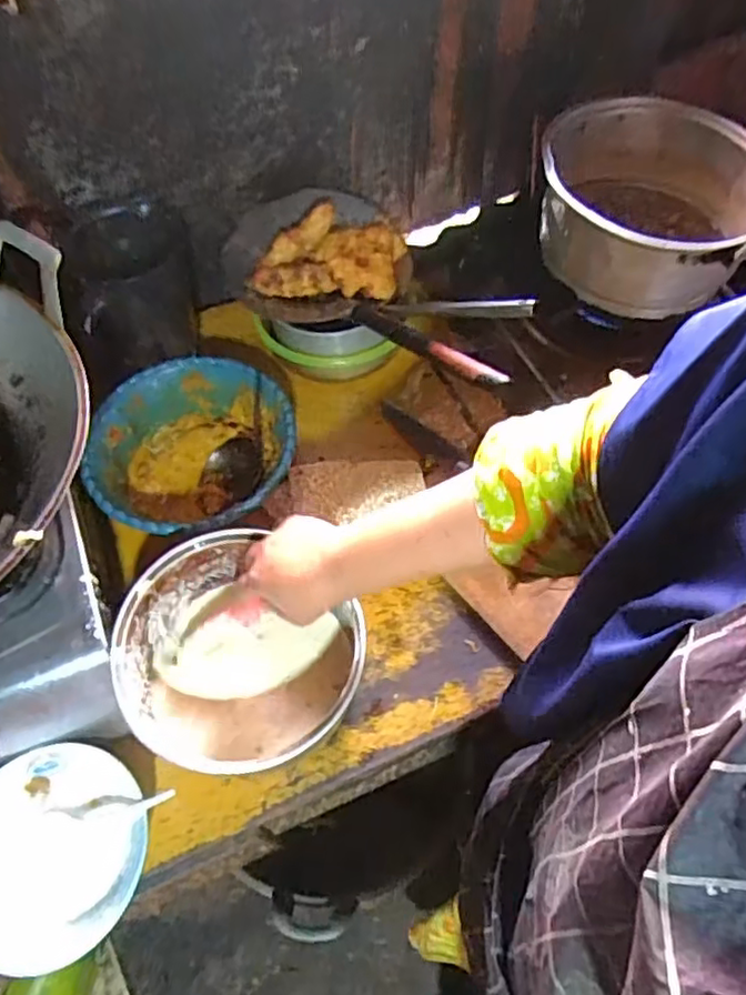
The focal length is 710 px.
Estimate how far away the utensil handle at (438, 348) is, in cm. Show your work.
Endpoints: (353, 308), (505, 385)
True span ≈ 16.5 cm
Span in pixels = √((505 - 353)² + (385 - 308)²) = 170 px
Depth = focal length · true span / span in pixels = 710 · 16.5 / 170 = 68.9 cm
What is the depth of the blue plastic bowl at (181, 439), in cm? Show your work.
Endpoints: (86, 446), (296, 446)
True span ≈ 22.7 cm
Span in pixels = 296 - 86 = 210 px
Depth = focal length · true span / span in pixels = 710 · 22.7 / 210 = 76.7 cm
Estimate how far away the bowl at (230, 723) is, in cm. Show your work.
Endpoints: (110, 652), (366, 652)
True span ≈ 22.4 cm
Span in pixels = 366 - 110 = 256 px
Depth = focal length · true span / span in pixels = 710 · 22.4 / 256 = 62.1 cm
